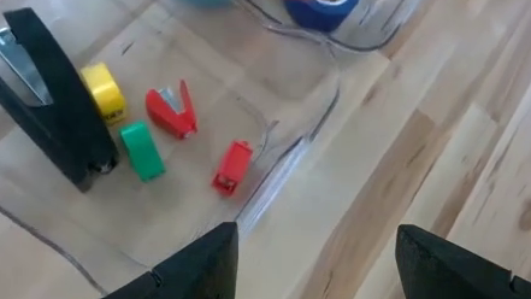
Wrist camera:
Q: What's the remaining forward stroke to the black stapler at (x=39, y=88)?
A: The black stapler at (x=39, y=88): 15.5 centimetres.
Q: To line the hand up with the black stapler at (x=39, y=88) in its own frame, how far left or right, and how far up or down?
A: The gripper should go 16.8 centimetres to the left and 2.6 centimetres up.
